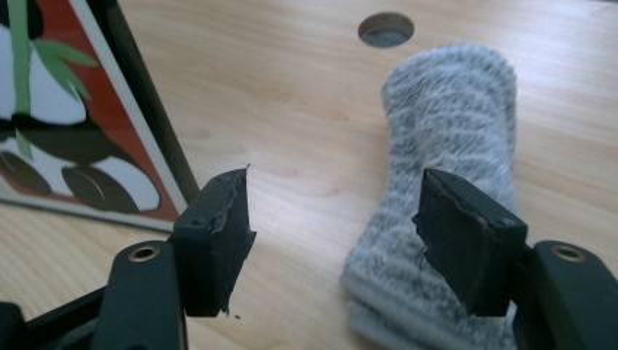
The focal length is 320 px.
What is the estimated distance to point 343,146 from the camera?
0.230m

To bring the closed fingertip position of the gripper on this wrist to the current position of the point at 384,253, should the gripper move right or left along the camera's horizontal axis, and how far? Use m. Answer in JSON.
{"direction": "right", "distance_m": 0.026}

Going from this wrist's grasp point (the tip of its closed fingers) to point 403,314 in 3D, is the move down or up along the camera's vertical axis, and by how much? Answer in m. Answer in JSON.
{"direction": "down", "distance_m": 0.050}

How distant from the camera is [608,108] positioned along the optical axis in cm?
20.8

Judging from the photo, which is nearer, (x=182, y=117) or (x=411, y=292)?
(x=411, y=292)

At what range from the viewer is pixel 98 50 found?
143 millimetres

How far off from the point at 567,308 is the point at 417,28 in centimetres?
27.7

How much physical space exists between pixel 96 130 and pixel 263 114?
11.9 centimetres

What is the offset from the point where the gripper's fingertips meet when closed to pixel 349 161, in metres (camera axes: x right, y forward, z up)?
(0.020, 0.111, 0.018)

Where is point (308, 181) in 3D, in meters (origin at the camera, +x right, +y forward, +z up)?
(0.001, 0.220, -0.004)

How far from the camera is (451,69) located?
5.92 inches

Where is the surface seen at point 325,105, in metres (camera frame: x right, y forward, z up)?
(0.015, 0.251, 0.055)

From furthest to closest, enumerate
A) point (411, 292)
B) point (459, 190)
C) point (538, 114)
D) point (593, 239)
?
point (538, 114) > point (593, 239) > point (411, 292) > point (459, 190)

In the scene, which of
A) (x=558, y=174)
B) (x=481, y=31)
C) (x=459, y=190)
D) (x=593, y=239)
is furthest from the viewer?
(x=481, y=31)

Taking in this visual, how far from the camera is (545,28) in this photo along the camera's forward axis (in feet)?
0.826

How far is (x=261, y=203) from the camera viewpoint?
21.8 cm

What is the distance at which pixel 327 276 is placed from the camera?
0.187 m

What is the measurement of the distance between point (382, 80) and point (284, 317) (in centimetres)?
18.8

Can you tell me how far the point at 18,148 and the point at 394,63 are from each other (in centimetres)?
27.6

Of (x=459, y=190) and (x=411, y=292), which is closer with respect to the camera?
(x=459, y=190)

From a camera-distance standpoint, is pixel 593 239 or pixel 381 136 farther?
pixel 381 136

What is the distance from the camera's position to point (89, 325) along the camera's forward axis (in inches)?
2.44

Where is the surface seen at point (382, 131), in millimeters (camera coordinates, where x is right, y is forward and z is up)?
(55, 230, 32)

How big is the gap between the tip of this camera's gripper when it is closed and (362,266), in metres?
0.055

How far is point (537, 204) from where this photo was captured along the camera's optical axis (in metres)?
0.186

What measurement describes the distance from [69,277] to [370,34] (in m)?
0.304

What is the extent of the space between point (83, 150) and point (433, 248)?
200 mm
